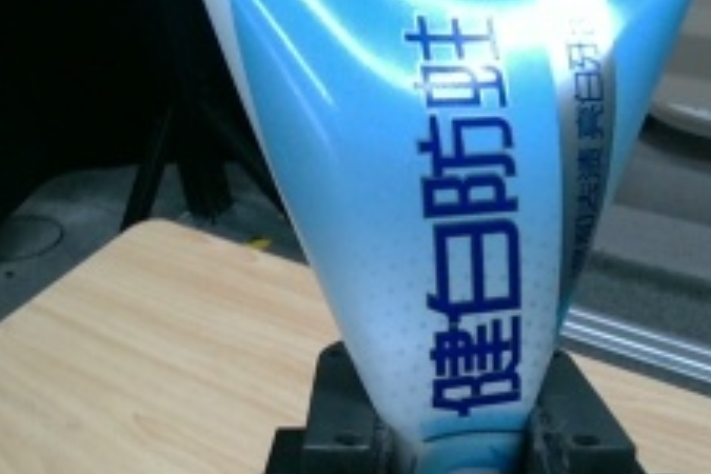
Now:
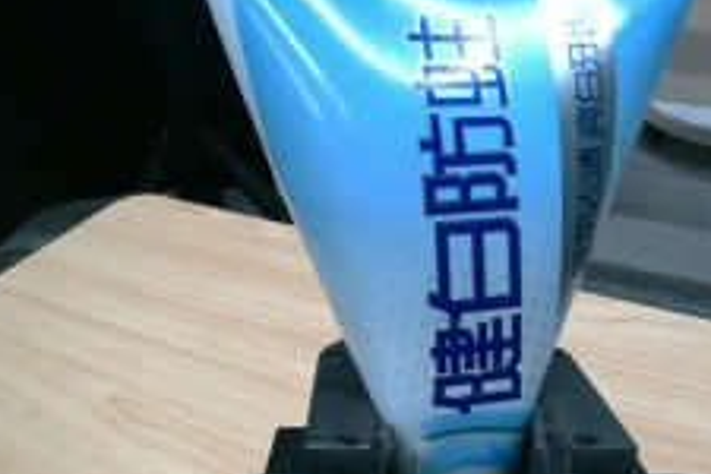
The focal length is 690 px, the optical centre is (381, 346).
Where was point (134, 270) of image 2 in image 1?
[150, 297]
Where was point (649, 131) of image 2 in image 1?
[646, 124]
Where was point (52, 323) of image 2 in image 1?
[83, 345]
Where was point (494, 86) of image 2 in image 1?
moved
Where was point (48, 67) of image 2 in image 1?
[57, 43]
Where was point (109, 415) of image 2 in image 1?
[134, 431]
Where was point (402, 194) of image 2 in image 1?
moved
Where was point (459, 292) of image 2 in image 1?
moved
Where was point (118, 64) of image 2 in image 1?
[124, 40]
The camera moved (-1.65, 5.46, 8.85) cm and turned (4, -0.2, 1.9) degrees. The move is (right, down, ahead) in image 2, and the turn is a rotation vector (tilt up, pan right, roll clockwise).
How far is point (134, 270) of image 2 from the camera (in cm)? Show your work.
Same point in image 1: (150, 297)
Lens distortion: small
With the camera's turn undone = (150, 297) rotated by (-4, 0.2, -1.9) degrees = (152, 353)
Disparity in y = 353 - 270 = 83 px
Pixels from centre = 353 - 346 = 7 px
Depth = (focal length * move down - pixels from centre * move ahead) / disparity = (690 * 5.46 - 7 * 8.85) / 83 = (3767.4 - 61.95) / 83 = 3705.45 / 83 = 44.6 cm
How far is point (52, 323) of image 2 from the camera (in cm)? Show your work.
Same point in image 1: (83, 345)
Lens distortion: small
With the camera's turn undone = (83, 345) rotated by (-4, 0.2, -1.9) degrees = (86, 403)
Disparity in y = 403 - 323 = 80 px
Pixels from centre = 403 - 346 = 57 px
Depth = (focal length * move down - pixels from centre * move ahead) / disparity = (690 * 5.46 - 57 * 8.85) / 80 = (3767.4 - 504.45) / 80 = 3262.95 / 80 = 40.8 cm
